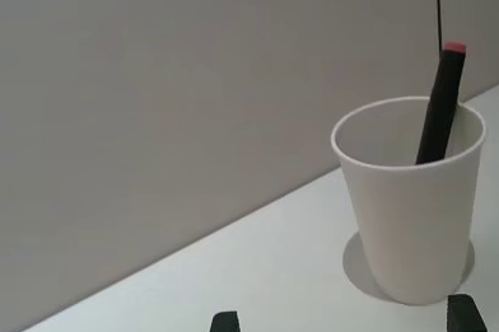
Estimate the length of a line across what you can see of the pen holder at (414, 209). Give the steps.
True size ≈ 12.6 cm
Edge pixels: (385, 291), (413, 96)
Size in the image = sqrt((413 - 385)^2 + (291 - 96)^2) = 197 px
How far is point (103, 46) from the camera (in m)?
0.32
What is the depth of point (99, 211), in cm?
35.8
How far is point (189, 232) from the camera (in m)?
0.41
